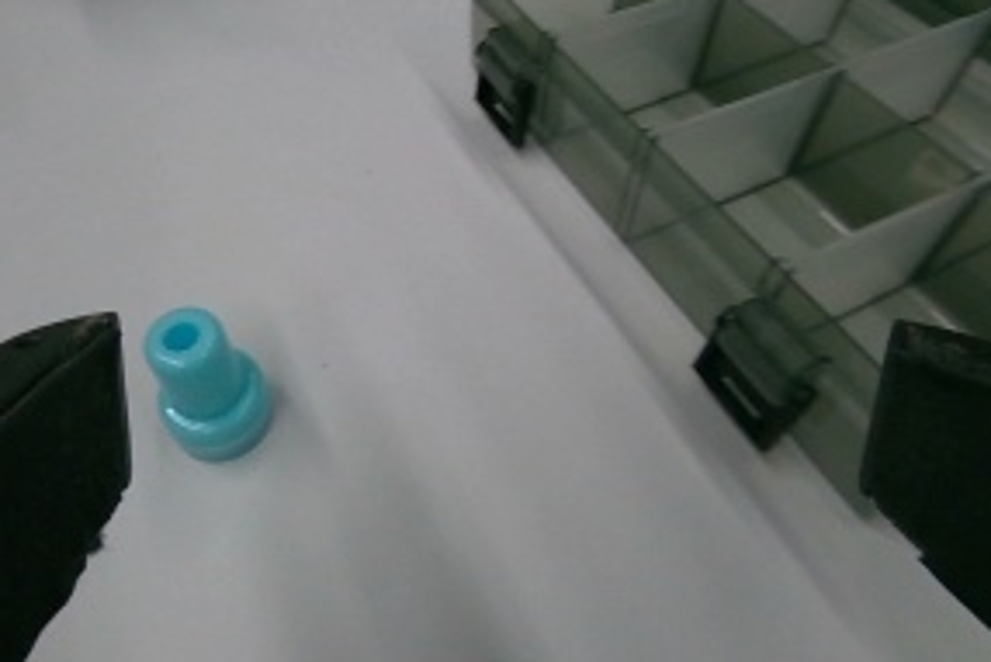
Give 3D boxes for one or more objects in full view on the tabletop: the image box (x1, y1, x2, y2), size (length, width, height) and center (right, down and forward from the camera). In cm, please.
blue plastic plug: [146, 308, 270, 461]; [2.2, 2.2, 3.8]; [-6.5, 1.6, 17.2] cm

